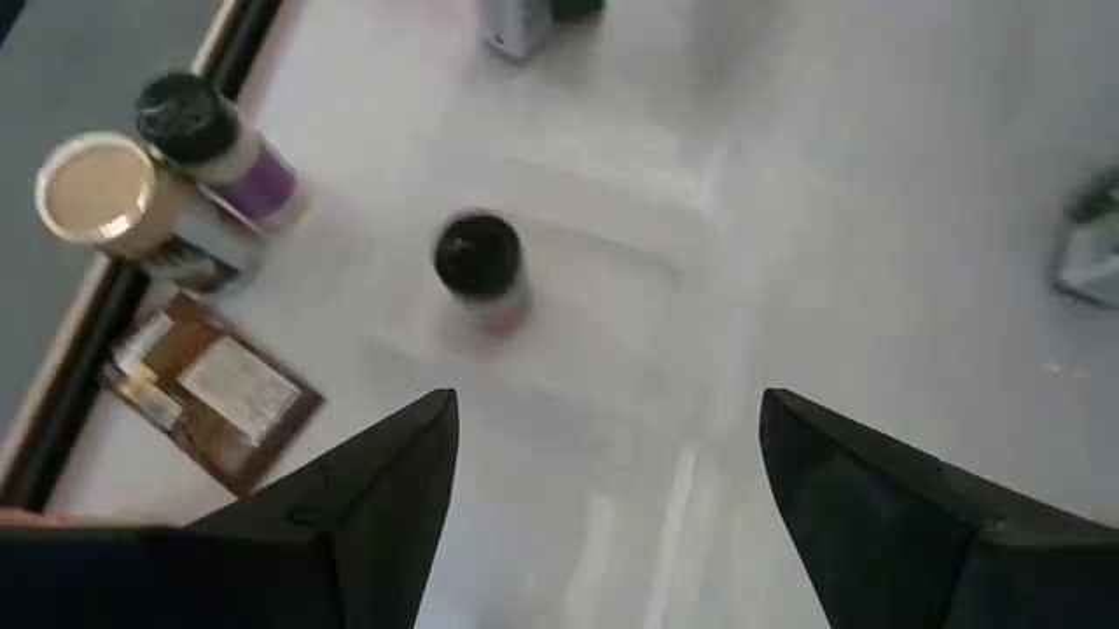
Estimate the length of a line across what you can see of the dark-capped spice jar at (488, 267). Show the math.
Physical size ≈ 4.3 cm
Opposite edges: (457, 299), (519, 237)
Size in the image = √((519 − 457)² + (299 − 237)²) = 88 px
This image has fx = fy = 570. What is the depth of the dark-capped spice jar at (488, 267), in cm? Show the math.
Depth = focal length × physical size ÷ size in the image = 570 × 4.3 ÷ 88 = 27.9 cm
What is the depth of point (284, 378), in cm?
36.6
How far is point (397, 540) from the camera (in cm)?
7.7
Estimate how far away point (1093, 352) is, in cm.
38.2
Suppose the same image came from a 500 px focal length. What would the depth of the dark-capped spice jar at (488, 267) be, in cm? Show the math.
Depth = focal length × physical size ÷ size in the image = 500 × 4.3 ÷ 88 = 24.4 cm
